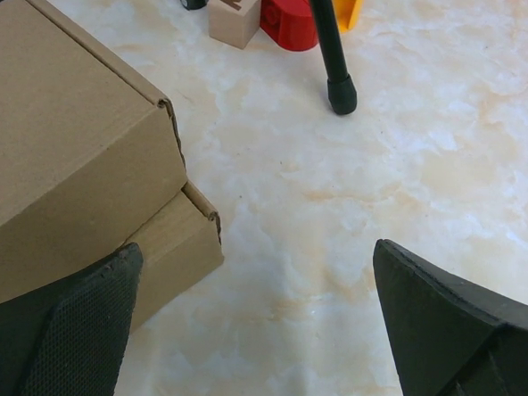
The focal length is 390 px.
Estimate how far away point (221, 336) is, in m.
0.201
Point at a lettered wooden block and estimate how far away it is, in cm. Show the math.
Pixel: (235, 15)
Edge pixels: (209, 17), (259, 17)
Apparent size = 259 - 209 = 50 px
Physical size ≈ 3.8 cm
Distance from the camera = focal length · physical size / apparent size = 390 · 3.8 / 50 = 29.6 cm
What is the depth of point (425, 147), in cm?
26.1
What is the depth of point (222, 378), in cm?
19.1
